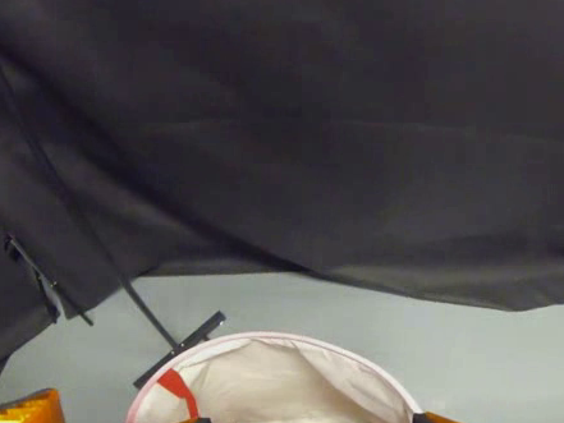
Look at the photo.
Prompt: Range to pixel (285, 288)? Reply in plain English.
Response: Around 120.3 centimeters.

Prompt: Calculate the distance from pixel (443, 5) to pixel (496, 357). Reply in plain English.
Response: Just about 100.6 centimeters.

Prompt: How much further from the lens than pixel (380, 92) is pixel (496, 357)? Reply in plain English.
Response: The gap is 32.8 centimeters.

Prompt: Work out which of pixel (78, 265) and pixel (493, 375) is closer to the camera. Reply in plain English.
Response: Looks like pixel (493, 375).

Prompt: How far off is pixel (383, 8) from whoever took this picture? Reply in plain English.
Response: It's roughly 53.2 centimeters from the lens.

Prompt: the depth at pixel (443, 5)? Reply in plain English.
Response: It's roughly 51.1 centimeters from the lens.

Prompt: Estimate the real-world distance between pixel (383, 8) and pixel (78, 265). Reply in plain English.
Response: ~105.5 centimeters

